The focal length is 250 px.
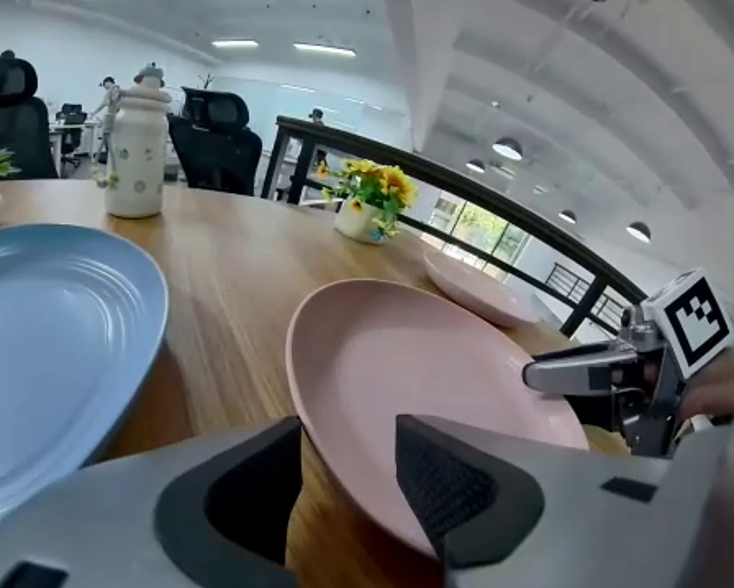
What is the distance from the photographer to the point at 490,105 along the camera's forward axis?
379.8 cm

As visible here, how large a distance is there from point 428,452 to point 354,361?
3.87 inches

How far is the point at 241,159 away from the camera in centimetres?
96.3

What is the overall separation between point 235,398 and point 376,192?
42.8 cm

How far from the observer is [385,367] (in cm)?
18.8

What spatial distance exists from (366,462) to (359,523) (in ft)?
0.116

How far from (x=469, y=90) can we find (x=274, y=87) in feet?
12.615

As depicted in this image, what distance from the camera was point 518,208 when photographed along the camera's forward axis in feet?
2.769

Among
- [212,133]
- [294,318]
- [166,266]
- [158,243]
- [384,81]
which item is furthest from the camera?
[384,81]

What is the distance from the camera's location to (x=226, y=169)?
1006 millimetres

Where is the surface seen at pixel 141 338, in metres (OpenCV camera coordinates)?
(-0.124, 0.025, 0.104)

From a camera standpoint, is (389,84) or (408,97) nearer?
(408,97)

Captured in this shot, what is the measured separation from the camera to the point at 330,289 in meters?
0.192

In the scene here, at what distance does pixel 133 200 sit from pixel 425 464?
38.4cm

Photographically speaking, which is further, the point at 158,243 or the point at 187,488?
the point at 158,243

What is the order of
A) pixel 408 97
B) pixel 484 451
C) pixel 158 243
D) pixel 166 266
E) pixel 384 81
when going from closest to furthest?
pixel 484 451
pixel 166 266
pixel 158 243
pixel 408 97
pixel 384 81

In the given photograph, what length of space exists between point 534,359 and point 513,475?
0.202 meters

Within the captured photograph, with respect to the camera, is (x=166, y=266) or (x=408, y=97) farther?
(x=408, y=97)

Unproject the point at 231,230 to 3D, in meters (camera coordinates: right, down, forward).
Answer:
(-0.191, -0.092, 0.316)

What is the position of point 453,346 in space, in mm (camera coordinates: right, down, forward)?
(88, 53, 244)

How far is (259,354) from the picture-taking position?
15.5 cm

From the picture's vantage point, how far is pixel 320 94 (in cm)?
418.4

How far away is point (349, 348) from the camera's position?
18.2 centimetres
